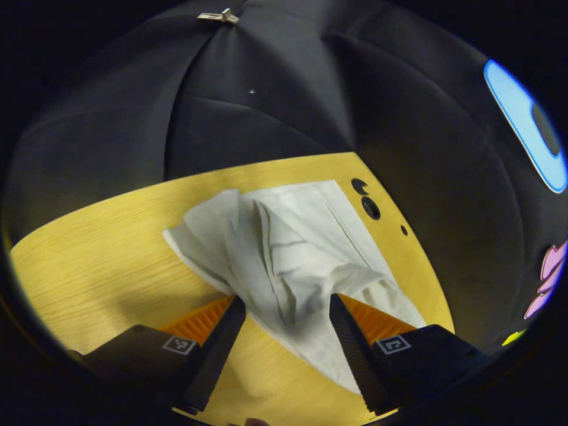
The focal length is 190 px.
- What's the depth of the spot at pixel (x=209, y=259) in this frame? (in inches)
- 6.0 inches
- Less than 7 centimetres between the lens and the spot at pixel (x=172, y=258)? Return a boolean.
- false
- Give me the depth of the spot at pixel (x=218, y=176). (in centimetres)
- 22.0 centimetres
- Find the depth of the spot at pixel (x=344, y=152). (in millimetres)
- 417 millimetres
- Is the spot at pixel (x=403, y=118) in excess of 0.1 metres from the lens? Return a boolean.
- true
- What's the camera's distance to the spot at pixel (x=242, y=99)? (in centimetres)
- 37.8 centimetres
